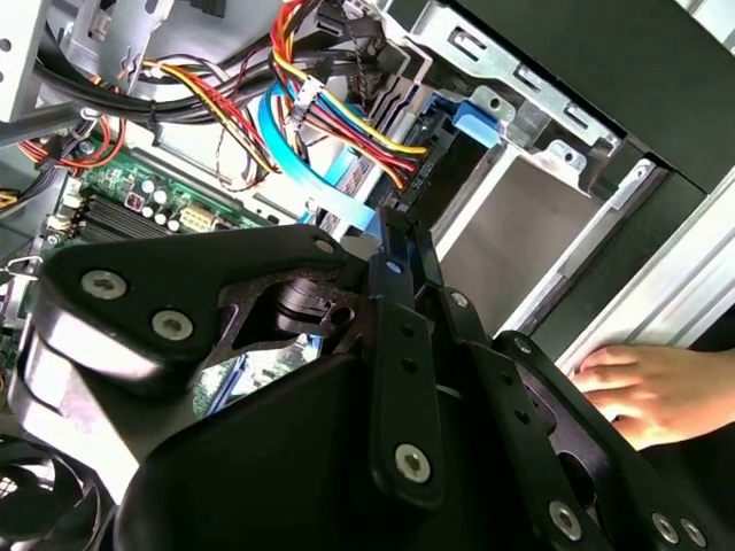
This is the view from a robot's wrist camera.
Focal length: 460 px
From the camera's viewpoint, the farther of pixel <627, 334> and pixel <581, 285> is pixel <627, 334>.
From the camera's viewpoint, the farther of pixel <180, 261> and pixel <128, 18> is pixel <128, 18>.
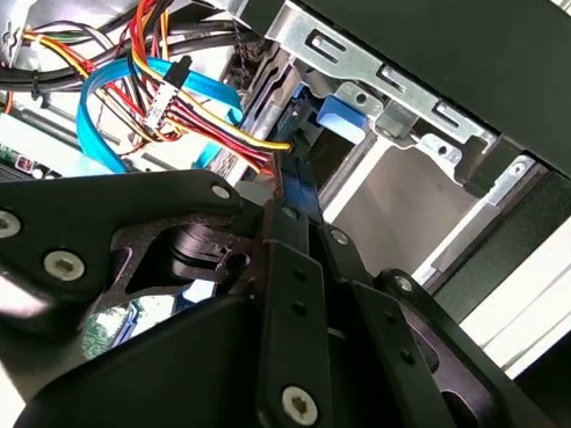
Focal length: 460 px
From the camera's viewpoint, the farther of pixel <461, 145> and pixel <159, 144> is pixel <159, 144>.
